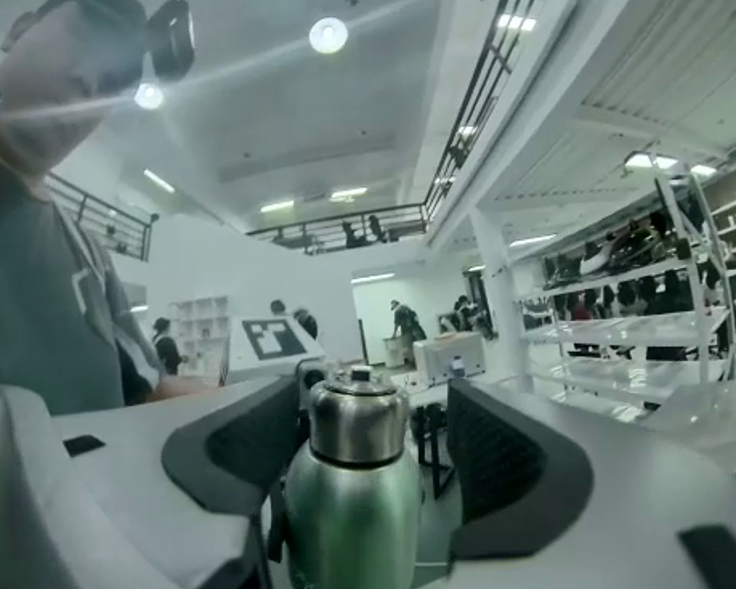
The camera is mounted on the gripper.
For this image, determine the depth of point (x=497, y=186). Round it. 2.3 metres
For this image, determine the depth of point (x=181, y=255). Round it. 3.6 metres
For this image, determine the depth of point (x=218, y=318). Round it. 3.6 metres
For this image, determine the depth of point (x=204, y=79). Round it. 2.6 metres
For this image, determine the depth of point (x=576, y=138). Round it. 1.8 metres
